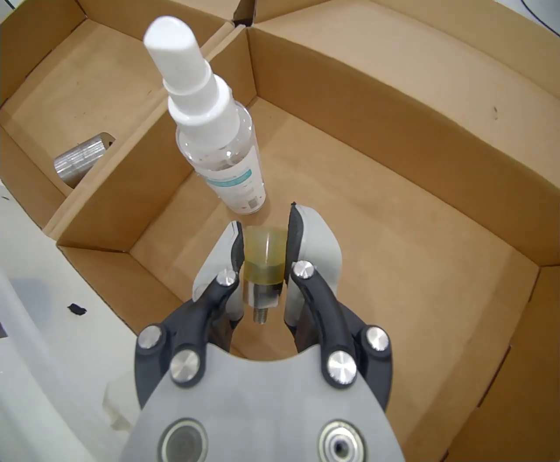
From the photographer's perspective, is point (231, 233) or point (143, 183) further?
point (143, 183)

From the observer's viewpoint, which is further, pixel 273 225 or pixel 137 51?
pixel 137 51

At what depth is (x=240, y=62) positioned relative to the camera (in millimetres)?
171

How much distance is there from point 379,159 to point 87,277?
0.771 ft

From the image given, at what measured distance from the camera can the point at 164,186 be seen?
0.598 ft

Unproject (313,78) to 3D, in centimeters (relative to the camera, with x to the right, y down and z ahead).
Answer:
(3.3, -11.2, 15.8)

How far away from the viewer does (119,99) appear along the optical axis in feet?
0.759

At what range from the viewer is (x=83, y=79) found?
0.809ft

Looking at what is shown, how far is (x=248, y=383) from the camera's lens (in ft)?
0.177

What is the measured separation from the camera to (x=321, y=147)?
195 mm

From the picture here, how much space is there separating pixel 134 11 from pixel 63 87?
13.8 centimetres

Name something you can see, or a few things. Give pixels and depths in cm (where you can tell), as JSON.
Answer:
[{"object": "metal threaded stud", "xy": [263, 262], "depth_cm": 11.4}, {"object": "upright clear spray bottle", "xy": [218, 145]}]

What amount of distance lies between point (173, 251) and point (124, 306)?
0.218 ft

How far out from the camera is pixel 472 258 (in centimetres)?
16.1

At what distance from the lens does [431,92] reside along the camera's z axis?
13.1 centimetres

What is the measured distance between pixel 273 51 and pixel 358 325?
0.194 m

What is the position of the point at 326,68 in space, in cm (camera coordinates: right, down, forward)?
(4.0, -11.1, 14.5)

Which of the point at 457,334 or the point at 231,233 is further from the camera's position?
the point at 457,334
